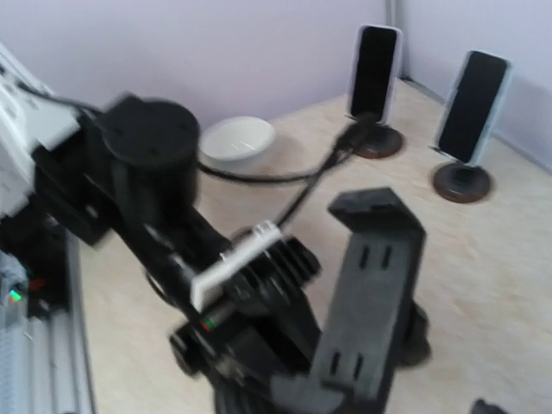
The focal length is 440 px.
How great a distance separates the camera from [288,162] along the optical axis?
2.422 ft

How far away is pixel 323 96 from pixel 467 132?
1.394 feet

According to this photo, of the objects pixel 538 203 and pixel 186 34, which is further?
pixel 186 34

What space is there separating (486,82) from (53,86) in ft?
2.235

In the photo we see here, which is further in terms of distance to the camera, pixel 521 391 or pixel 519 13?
pixel 519 13

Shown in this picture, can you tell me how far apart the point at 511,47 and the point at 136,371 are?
2.327 ft

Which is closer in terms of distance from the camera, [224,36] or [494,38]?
[494,38]

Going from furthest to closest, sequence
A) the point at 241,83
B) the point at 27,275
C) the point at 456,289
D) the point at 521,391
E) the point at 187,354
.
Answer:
1. the point at 241,83
2. the point at 27,275
3. the point at 456,289
4. the point at 521,391
5. the point at 187,354

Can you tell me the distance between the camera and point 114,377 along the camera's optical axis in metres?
0.478

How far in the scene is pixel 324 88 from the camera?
915mm

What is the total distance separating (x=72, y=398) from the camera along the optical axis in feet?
1.518

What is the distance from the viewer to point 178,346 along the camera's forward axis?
0.243m

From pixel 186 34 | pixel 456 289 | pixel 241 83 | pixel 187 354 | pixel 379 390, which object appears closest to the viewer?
pixel 379 390

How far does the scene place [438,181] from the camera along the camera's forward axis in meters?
0.625

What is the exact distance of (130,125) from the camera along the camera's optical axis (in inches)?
9.68

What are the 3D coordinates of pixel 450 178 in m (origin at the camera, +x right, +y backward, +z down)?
(0.265, -0.624, -0.042)

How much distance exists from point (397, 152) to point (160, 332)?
1.513ft

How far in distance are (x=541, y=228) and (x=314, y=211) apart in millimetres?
316

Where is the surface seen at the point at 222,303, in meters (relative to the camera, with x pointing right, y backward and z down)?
(-0.029, -0.257, 0.057)

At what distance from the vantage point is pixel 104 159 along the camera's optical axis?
253mm

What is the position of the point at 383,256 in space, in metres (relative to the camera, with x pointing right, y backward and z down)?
(0.036, -0.140, 0.016)

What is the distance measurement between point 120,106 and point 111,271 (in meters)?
0.413

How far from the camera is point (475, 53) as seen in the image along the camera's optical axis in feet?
1.753
